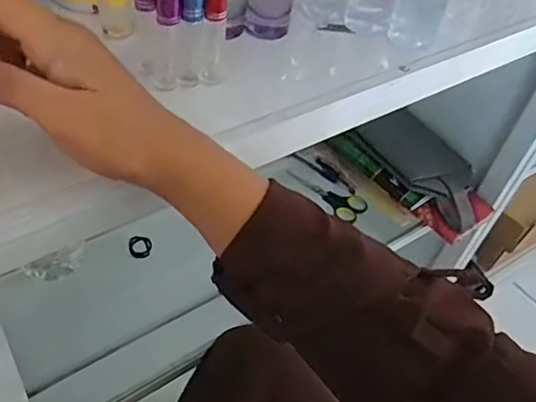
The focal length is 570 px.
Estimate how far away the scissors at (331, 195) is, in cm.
87.2
